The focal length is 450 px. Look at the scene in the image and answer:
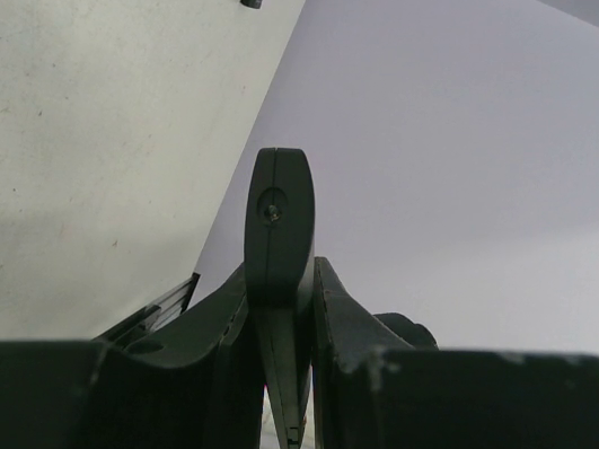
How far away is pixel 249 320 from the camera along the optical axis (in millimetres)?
91

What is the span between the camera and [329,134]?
0.824 meters

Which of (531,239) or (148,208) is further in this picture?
(531,239)

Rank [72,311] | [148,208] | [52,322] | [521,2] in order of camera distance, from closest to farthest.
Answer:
[52,322], [72,311], [148,208], [521,2]

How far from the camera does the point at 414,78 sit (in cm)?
81.9

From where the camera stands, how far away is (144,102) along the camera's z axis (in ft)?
1.087

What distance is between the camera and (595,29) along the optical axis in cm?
79.6

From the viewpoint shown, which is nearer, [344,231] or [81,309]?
[81,309]

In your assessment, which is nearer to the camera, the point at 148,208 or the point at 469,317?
the point at 148,208

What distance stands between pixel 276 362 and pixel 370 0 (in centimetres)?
85.3

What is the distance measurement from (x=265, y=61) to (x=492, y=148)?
452 mm

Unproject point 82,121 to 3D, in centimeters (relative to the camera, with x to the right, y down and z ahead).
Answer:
(-12.9, -6.1, 26.1)

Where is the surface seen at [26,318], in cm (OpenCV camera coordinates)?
(-18.2, 6.3, 29.6)

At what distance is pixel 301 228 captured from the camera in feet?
0.282

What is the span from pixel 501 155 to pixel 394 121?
21.2 cm

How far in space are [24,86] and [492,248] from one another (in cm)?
80.3

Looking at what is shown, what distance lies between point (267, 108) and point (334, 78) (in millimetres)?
137

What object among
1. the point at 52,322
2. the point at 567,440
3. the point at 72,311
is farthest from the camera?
the point at 72,311

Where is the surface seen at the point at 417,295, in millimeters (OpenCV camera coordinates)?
(223, 132, 835)

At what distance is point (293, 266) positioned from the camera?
0.083 m

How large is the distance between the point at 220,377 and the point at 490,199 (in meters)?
0.847

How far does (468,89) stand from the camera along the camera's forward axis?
2.684 ft

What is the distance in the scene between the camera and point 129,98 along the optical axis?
0.305 metres
